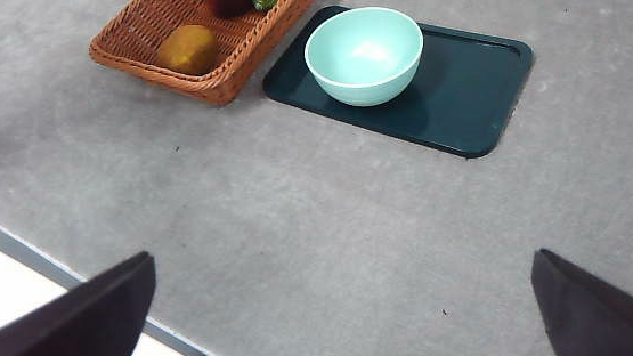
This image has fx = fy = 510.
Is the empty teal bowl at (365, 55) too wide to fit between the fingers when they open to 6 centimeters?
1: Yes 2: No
1: Yes
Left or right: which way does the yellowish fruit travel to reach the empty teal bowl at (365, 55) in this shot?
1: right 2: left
1: right
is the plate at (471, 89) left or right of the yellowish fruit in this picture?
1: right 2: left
1: right
